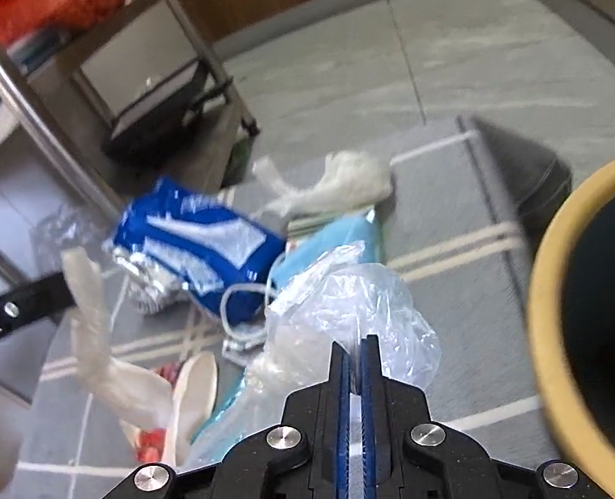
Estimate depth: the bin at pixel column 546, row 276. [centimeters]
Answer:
Approximately 19.9 cm
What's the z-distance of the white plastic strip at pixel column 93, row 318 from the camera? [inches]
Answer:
Approximately 6.9 in
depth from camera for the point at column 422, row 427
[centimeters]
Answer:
Approximately 7.8 cm
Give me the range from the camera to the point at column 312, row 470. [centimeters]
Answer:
Approximately 7.4 cm
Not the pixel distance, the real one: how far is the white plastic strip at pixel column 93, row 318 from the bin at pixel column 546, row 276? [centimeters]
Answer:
Approximately 22.6 cm
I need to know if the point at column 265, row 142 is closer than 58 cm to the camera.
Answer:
No
